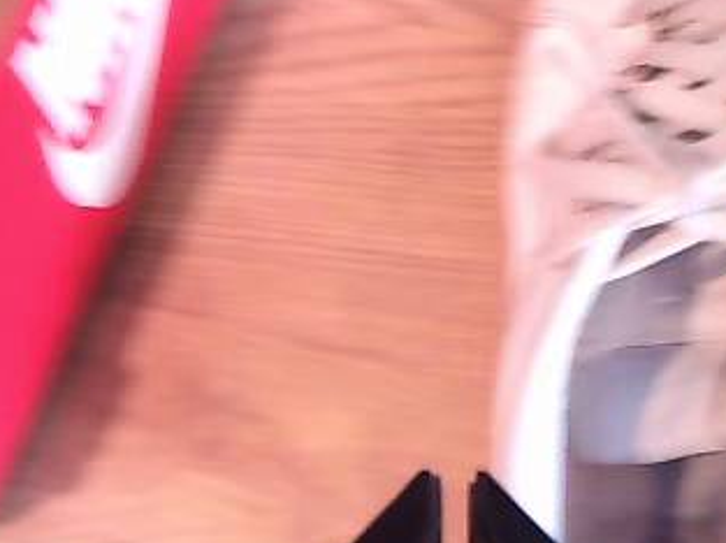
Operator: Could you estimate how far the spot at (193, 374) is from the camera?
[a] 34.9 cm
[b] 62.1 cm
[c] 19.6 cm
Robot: a
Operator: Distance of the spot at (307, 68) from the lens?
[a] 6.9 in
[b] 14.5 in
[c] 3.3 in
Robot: b
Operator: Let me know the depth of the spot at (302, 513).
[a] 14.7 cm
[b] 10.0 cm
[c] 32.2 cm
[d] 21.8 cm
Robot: c
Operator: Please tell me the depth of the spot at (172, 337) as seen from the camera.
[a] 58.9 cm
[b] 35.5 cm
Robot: b
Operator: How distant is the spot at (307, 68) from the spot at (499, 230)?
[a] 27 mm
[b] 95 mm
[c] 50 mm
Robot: b
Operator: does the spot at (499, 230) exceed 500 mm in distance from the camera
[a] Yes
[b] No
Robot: b
